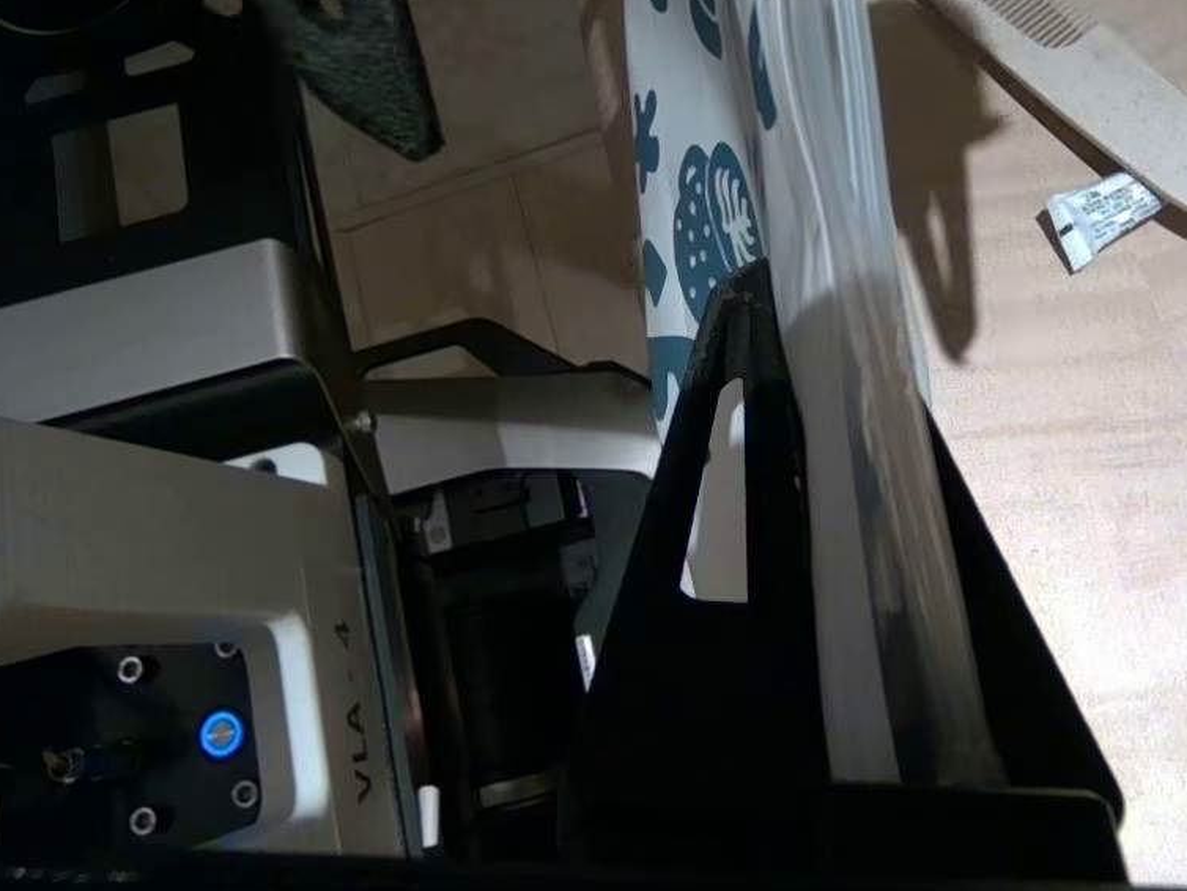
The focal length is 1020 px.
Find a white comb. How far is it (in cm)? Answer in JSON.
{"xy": [1074, 68], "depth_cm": 26.1}
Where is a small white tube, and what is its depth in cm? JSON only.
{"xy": [1109, 213], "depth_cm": 25.3}
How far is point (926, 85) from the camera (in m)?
0.280
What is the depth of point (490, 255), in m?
1.089
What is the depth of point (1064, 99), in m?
0.260
